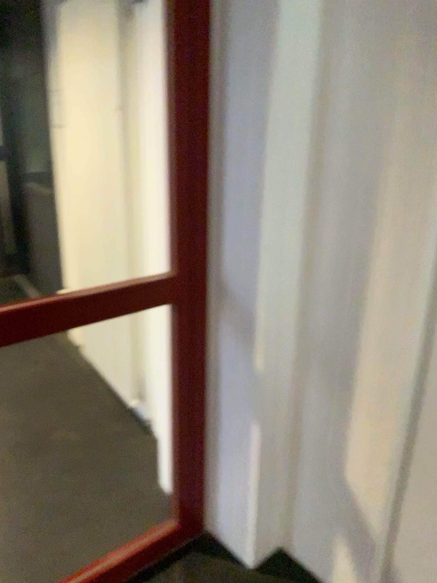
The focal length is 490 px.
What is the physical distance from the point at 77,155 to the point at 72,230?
436 mm

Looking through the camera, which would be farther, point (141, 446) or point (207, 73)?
point (141, 446)

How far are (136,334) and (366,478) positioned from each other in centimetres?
124

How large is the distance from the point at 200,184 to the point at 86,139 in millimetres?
1101

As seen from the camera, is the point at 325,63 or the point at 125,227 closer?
the point at 325,63

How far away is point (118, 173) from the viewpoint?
7.27ft

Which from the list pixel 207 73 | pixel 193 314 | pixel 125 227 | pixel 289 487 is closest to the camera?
pixel 207 73

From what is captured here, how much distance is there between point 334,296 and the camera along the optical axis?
145 cm

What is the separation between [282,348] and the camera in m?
1.64

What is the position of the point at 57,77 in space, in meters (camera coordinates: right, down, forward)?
(-0.84, -1.09, 2.57)

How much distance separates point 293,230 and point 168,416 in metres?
0.80

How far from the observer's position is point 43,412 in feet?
9.07

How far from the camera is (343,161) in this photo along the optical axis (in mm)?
1345

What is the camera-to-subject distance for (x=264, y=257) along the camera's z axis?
4.87 ft

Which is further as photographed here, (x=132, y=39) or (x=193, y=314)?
(x=132, y=39)

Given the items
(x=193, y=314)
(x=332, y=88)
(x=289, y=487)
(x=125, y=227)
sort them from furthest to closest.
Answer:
(x=125, y=227) > (x=289, y=487) > (x=193, y=314) > (x=332, y=88)

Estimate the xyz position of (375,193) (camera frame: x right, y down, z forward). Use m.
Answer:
(0.41, -0.24, 1.29)

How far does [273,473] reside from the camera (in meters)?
1.78

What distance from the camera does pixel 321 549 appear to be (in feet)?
5.59

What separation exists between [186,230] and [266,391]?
1.99 feet

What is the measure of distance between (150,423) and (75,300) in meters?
1.32

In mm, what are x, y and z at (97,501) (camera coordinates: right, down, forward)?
(-519, 936, 2133)

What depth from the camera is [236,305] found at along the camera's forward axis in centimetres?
156
